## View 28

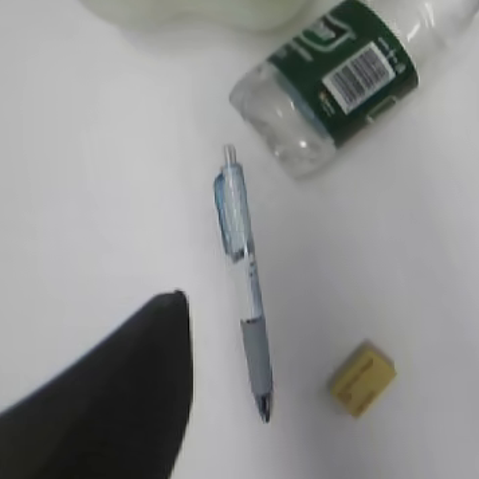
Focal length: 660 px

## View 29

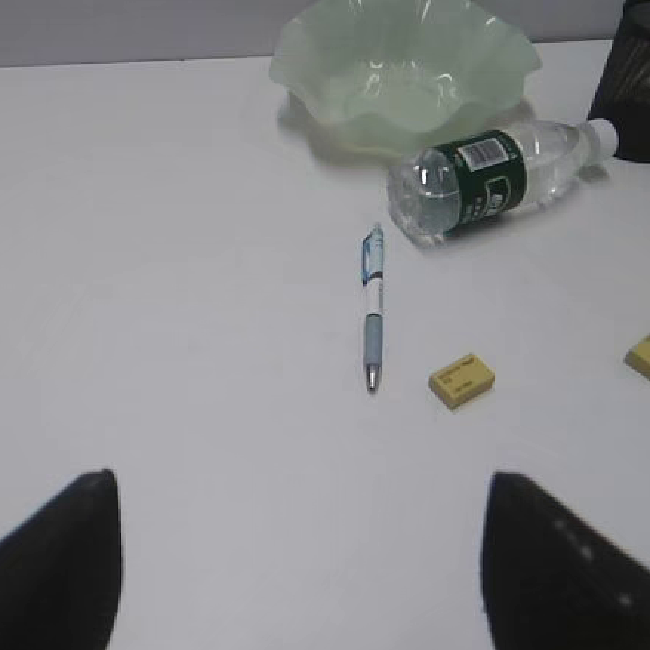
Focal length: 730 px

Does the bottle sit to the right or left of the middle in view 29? Right.
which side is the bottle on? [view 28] Right.
